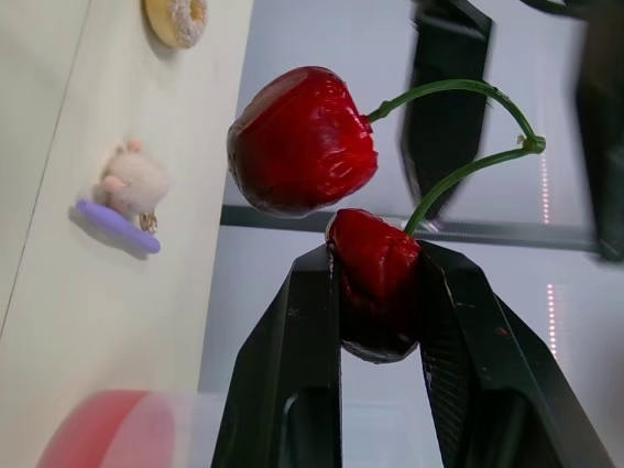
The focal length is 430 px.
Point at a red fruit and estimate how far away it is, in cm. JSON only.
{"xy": [302, 152], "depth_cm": 8.5}
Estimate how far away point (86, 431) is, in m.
0.299
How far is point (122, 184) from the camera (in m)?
0.340
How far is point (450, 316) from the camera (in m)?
0.069
